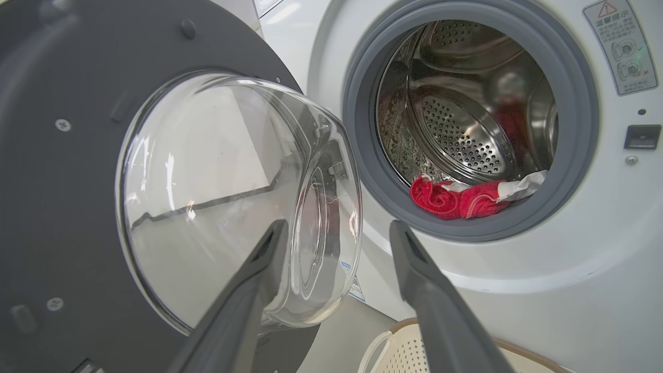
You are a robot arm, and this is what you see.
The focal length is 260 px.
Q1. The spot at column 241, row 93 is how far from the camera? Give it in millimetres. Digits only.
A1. 249

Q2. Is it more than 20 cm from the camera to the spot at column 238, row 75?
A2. Yes

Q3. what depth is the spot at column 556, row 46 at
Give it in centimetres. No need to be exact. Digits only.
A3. 24

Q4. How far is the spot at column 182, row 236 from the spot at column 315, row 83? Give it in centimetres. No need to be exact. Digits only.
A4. 36

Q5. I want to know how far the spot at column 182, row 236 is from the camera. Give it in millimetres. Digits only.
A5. 195

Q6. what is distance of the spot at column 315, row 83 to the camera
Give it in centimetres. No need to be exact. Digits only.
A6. 47

